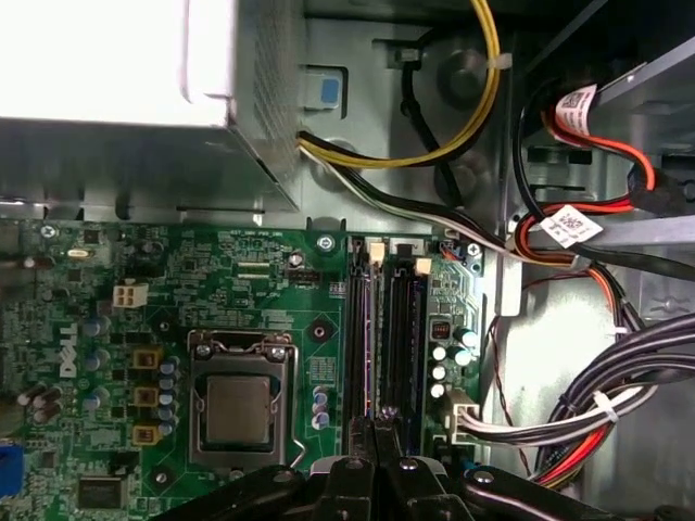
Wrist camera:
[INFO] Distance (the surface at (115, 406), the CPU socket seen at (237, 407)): 61 mm.
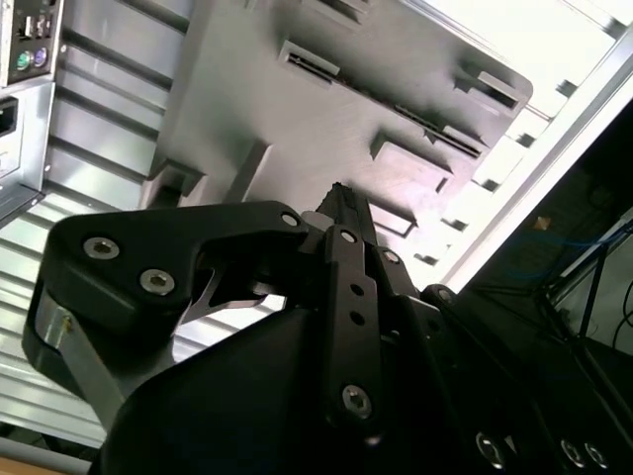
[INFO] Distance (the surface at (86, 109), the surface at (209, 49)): 105 mm.
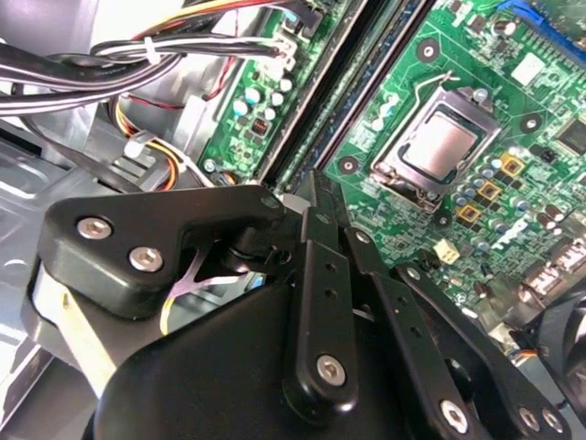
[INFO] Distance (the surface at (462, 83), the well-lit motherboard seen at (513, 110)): 34 mm.
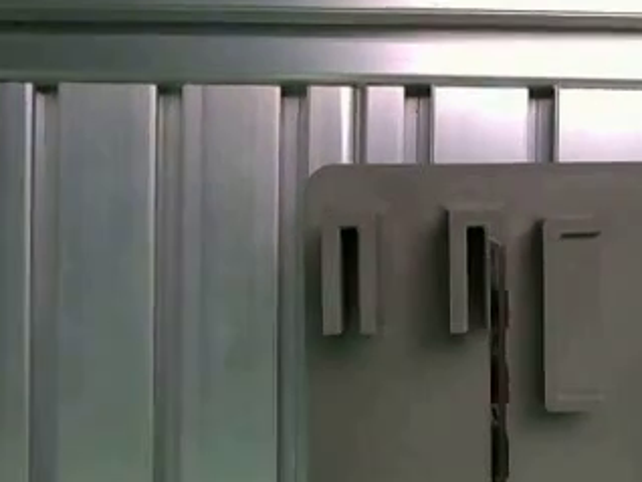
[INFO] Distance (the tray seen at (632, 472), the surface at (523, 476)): 35 mm.
